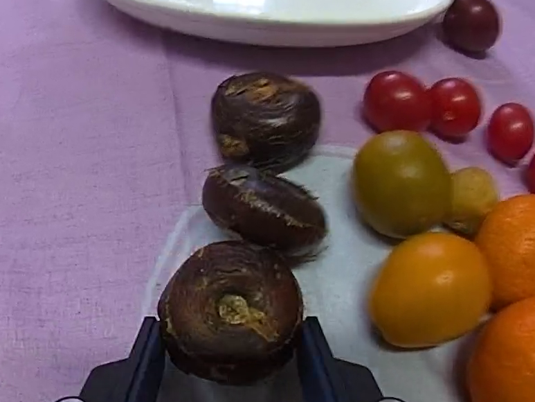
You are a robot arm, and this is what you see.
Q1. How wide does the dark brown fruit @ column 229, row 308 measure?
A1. 40 mm

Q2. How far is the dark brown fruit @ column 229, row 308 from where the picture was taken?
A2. 117 mm

